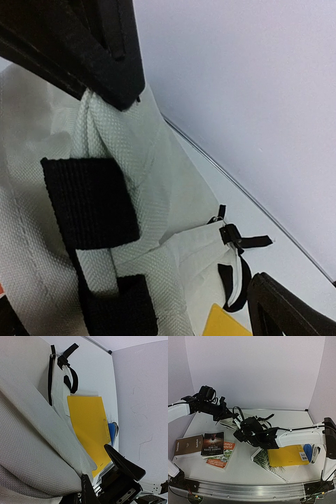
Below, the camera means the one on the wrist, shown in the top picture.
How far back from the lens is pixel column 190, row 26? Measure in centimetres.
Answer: ~47.2cm
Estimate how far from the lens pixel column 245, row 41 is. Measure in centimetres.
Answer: ~44.0cm
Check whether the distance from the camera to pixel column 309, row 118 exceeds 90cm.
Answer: No
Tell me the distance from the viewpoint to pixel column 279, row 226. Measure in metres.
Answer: ~0.590m
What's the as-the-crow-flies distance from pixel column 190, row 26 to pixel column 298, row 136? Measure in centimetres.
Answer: ~34.0cm
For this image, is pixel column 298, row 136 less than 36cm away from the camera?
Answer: No
